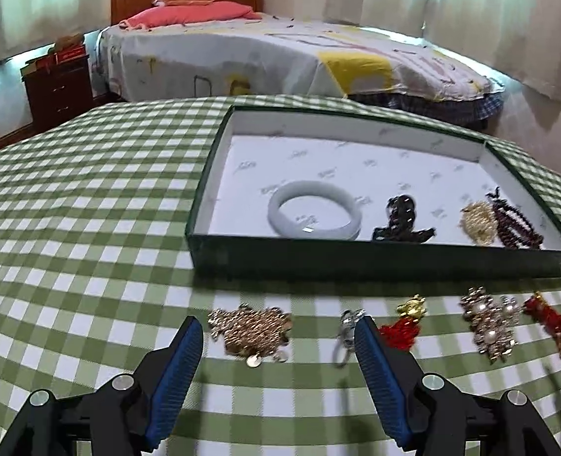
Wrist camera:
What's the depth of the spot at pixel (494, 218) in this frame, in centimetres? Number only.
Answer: 21.3
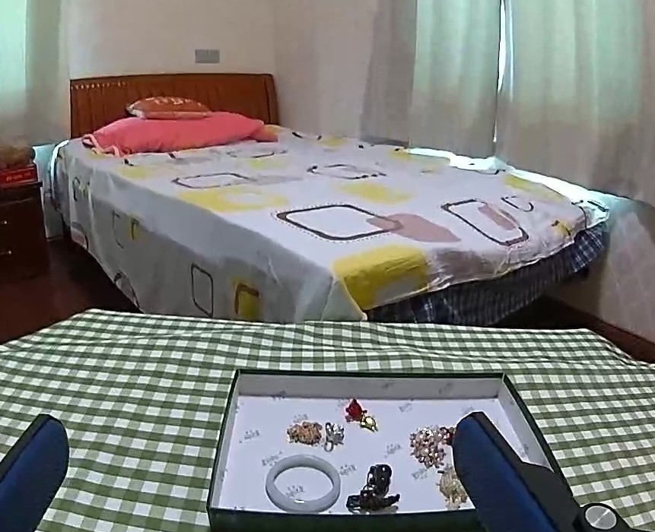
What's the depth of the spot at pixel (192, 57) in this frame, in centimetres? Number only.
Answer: 260.3
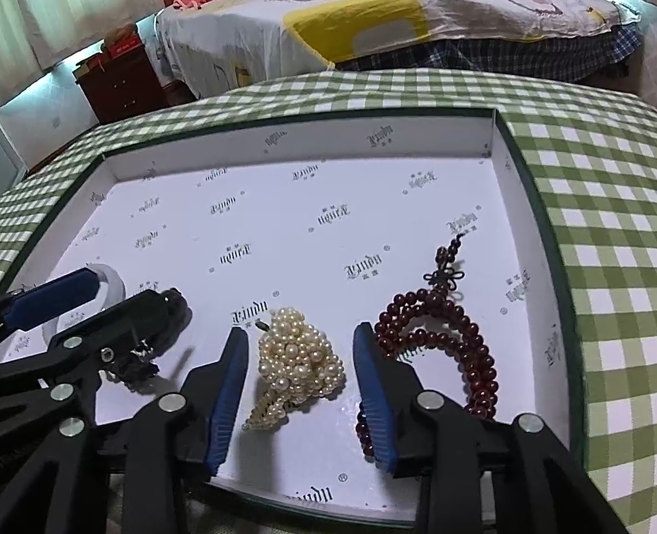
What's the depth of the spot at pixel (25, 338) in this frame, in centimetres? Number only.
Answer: 17.4
